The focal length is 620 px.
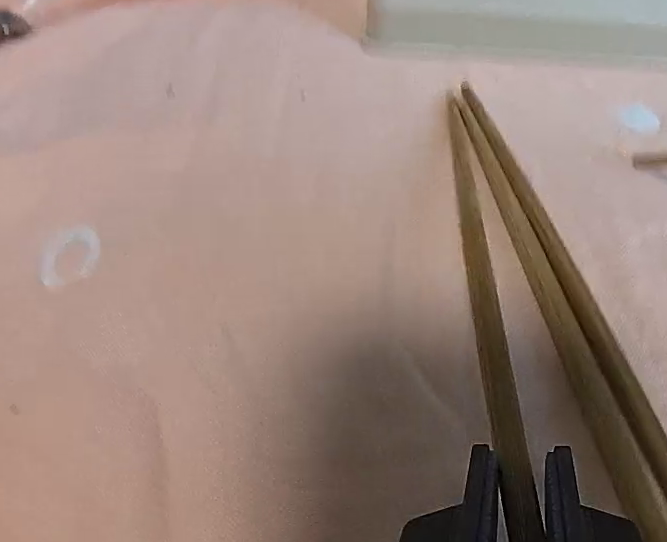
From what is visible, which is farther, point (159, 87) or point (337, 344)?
point (159, 87)

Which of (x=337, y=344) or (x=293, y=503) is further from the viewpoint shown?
(x=337, y=344)

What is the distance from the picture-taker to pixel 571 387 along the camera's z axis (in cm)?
15.5

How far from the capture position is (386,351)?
169mm

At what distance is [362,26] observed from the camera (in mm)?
294

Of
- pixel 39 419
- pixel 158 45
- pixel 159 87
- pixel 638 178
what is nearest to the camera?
pixel 39 419

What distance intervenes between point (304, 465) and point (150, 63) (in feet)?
0.718

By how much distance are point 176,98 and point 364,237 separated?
0.123 m

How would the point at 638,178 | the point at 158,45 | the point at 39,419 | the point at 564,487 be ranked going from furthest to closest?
the point at 158,45
the point at 638,178
the point at 39,419
the point at 564,487

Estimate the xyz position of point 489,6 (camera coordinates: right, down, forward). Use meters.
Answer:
(0.063, -0.120, 0.253)

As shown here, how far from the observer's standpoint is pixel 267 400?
162 millimetres

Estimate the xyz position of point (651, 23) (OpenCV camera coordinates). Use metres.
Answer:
(0.143, -0.123, 0.249)

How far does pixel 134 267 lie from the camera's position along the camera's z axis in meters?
0.199

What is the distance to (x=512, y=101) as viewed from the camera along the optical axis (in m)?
0.245

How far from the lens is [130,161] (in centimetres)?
23.6

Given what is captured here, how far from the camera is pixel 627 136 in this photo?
22.7 centimetres

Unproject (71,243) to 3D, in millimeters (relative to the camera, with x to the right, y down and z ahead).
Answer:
(-97, -11, 210)

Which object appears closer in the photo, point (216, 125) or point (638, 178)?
point (638, 178)

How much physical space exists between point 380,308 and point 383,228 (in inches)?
1.27

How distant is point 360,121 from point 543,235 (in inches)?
3.52

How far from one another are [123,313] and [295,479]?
0.079 meters

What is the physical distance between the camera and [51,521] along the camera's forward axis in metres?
0.144

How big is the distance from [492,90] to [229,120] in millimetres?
112
